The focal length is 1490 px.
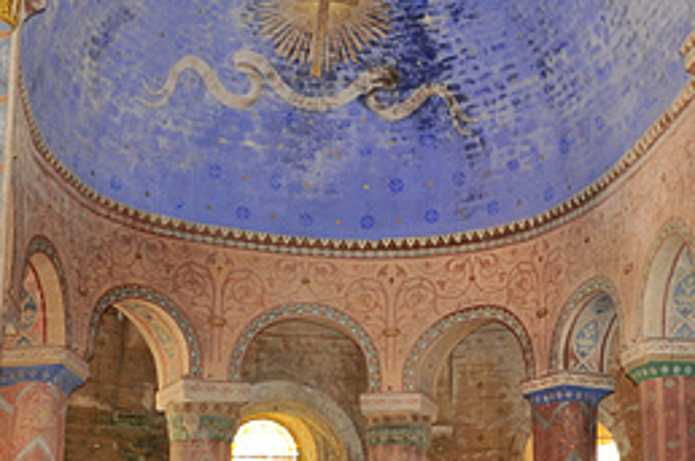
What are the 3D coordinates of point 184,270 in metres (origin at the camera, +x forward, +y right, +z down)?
(16.28, -1.74, 0.44)

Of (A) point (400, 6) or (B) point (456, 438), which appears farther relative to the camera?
(B) point (456, 438)

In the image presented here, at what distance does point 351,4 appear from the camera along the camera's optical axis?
16.3 meters

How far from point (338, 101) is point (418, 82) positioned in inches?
37.3

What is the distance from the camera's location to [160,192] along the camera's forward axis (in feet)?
53.7

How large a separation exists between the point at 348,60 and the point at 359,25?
448mm

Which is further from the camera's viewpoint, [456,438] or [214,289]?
[456,438]

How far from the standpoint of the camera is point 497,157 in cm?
1655

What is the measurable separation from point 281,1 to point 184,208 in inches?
97.8

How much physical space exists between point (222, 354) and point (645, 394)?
4863 mm

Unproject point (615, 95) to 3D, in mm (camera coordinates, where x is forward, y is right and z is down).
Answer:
(14615, 2652, -1336)

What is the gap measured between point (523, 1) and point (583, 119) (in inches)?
54.8

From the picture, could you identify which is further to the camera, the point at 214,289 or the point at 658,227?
the point at 214,289

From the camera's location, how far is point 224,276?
16458 millimetres

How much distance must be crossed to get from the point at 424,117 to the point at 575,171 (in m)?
2.01

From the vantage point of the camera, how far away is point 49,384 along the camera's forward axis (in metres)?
14.6

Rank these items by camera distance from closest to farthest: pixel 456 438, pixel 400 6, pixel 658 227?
pixel 658 227, pixel 400 6, pixel 456 438

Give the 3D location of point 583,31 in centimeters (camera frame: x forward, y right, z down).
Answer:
(1493, 238, -201)

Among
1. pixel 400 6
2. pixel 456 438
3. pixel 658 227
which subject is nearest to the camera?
pixel 658 227

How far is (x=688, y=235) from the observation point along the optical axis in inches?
499

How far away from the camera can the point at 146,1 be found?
15510 mm

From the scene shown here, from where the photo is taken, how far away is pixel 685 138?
1256 centimetres

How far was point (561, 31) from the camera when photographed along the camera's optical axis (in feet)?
50.2
